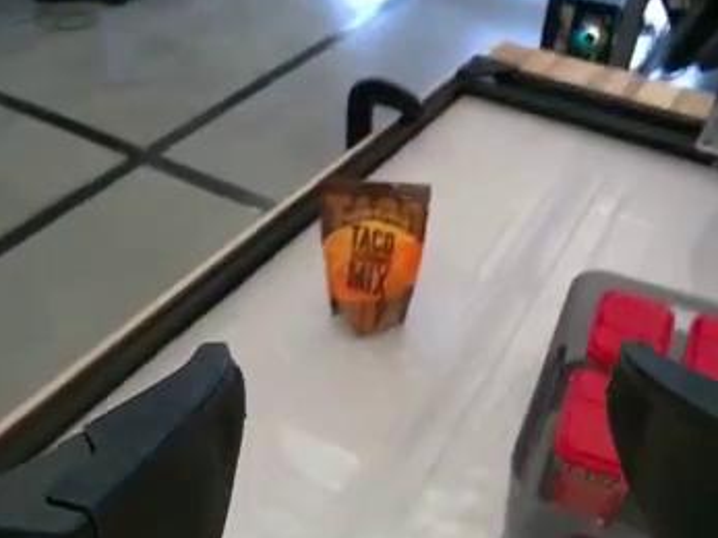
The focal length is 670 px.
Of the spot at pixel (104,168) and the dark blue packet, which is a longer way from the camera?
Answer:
This image doesn't seem to have a dark blue packet in it.
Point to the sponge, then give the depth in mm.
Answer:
I can't see the sponge here.
